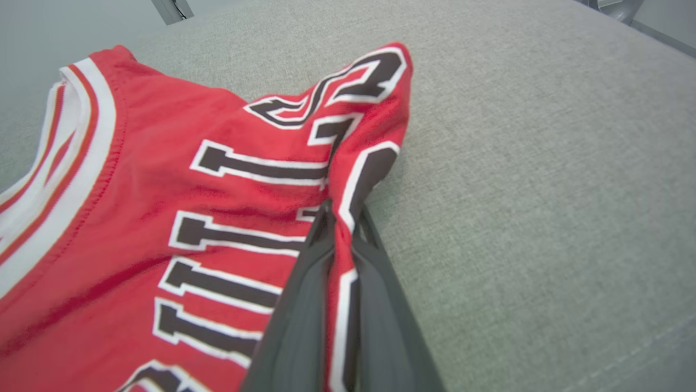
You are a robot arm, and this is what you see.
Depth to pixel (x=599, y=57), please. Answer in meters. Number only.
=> 0.160
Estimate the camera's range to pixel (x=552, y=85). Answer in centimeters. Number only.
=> 15.0
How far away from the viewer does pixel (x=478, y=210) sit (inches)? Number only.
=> 4.5
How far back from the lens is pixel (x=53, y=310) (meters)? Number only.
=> 0.087
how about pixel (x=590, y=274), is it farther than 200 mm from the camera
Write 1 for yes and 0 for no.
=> 0
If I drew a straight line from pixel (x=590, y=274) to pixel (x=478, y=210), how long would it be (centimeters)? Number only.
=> 4.5
